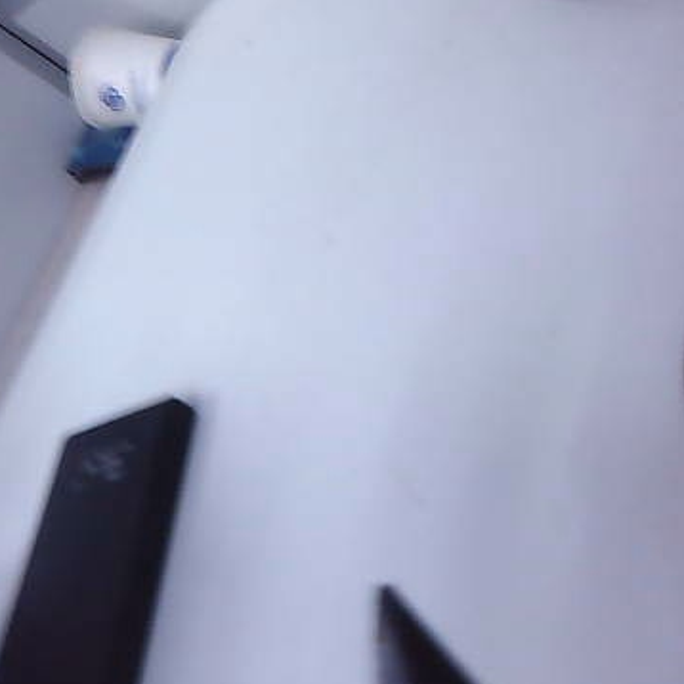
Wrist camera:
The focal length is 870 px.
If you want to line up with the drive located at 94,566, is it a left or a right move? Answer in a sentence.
In the photo, the drive located at 94,566 is found to the left of the gripper.
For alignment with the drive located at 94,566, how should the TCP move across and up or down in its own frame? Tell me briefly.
Go 37 mm left and 170 mm down.
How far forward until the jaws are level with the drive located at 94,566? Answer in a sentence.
In the gripper's forward direction, the gap from the tips to the drive located at 94,566 measures 144 mm.
